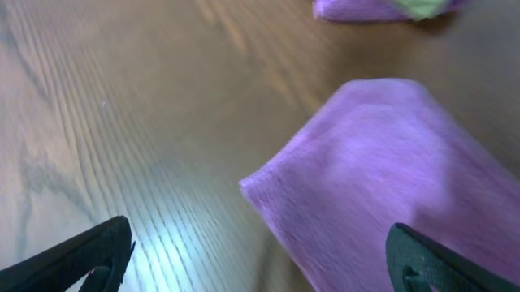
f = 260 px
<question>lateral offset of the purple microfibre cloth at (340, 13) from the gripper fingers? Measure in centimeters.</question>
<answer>7.2 centimeters to the right</answer>
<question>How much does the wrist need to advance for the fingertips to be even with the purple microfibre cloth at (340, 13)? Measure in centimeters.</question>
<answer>19.0 centimeters</answer>
